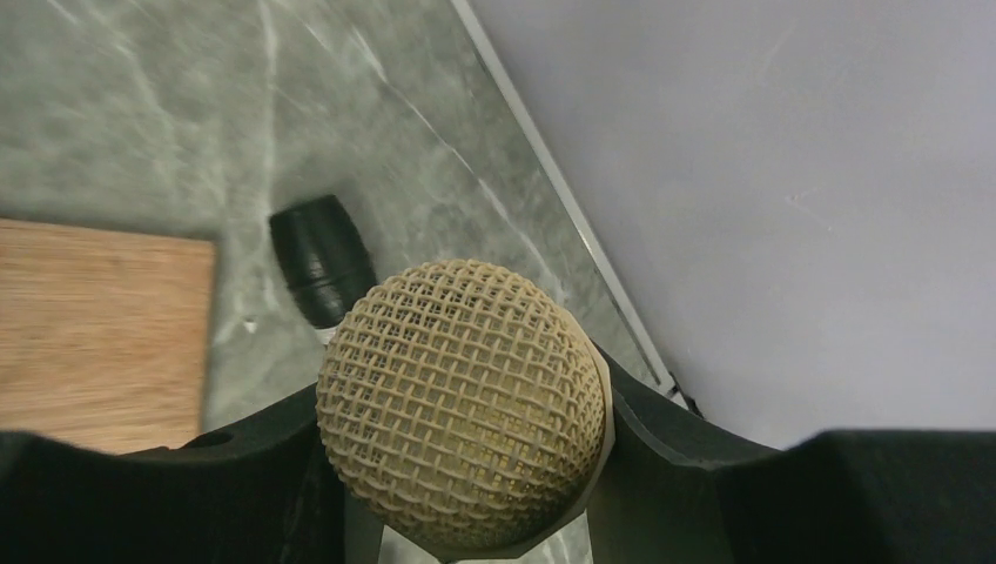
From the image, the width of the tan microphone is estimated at 5cm.
